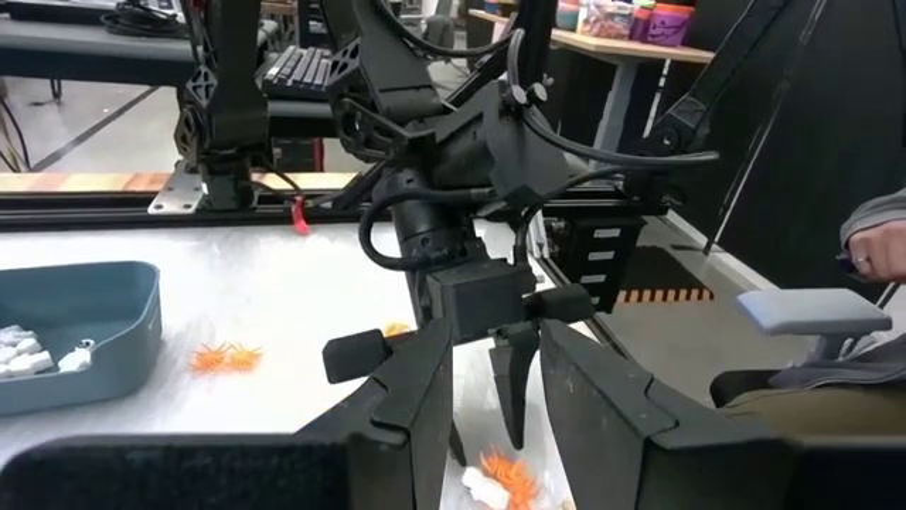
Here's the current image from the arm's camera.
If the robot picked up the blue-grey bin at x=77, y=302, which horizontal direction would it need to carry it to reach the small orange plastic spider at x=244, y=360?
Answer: Right
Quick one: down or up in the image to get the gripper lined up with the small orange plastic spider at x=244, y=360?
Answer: Down
